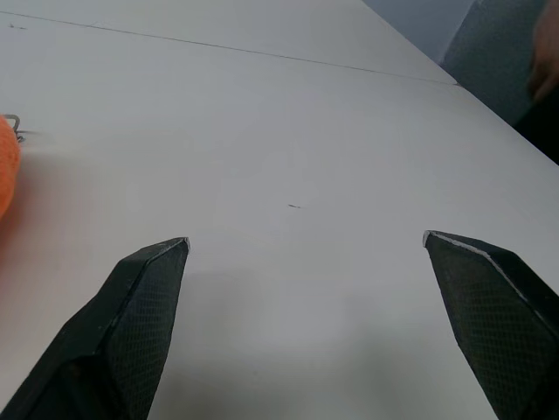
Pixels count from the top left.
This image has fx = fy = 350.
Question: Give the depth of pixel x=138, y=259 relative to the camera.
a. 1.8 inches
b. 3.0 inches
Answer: b

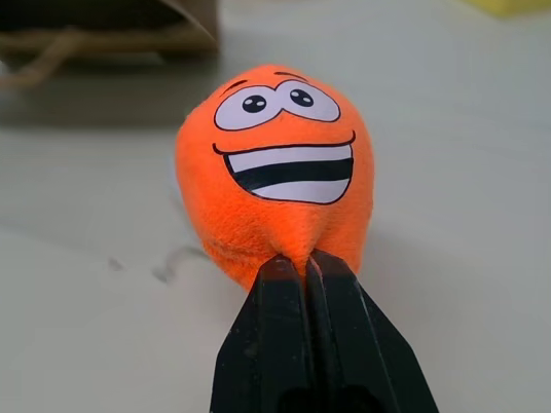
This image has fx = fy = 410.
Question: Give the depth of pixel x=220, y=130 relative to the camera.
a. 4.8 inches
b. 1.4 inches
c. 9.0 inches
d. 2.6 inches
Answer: a

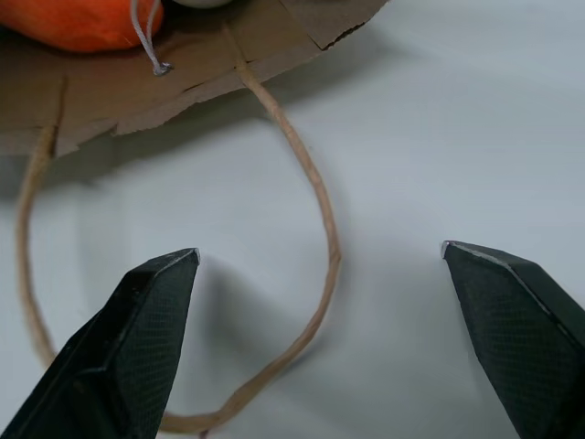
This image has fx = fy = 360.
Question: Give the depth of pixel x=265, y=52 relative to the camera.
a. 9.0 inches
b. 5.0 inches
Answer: b

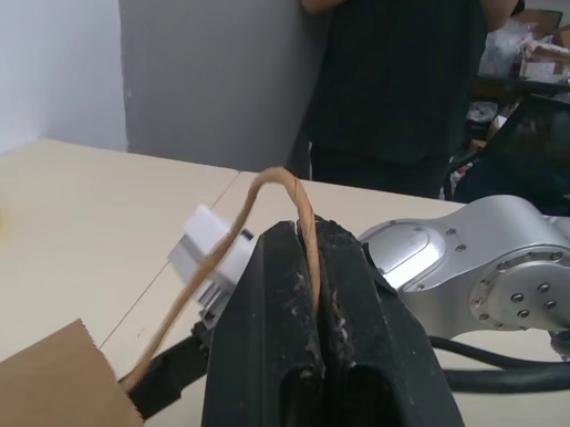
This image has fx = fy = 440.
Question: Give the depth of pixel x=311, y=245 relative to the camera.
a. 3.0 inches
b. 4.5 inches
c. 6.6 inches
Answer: a

